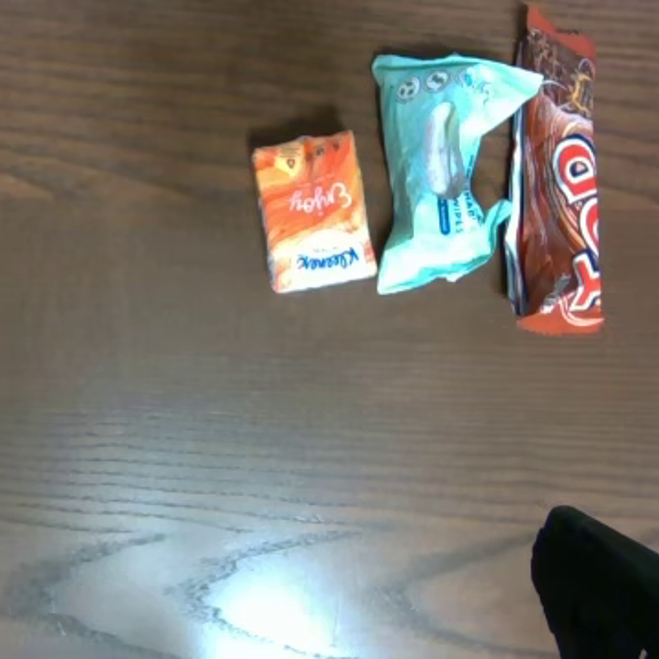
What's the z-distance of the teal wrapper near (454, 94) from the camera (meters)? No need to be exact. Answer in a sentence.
The distance between the lens and the teal wrapper near (454, 94) is 0.28 m.
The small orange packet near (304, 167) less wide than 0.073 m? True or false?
True.
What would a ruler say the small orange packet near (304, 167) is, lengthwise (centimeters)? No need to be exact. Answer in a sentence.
The span of the small orange packet near (304, 167) along its longest direction is 7 cm.
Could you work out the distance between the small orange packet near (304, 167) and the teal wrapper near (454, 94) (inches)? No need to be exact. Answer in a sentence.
Measured in 3D, the distance from the small orange packet near (304, 167) to the teal wrapper near (454, 94) is 3 in.
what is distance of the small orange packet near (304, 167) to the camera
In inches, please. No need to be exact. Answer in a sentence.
The small orange packet near (304, 167) is at a depth of 12 in.
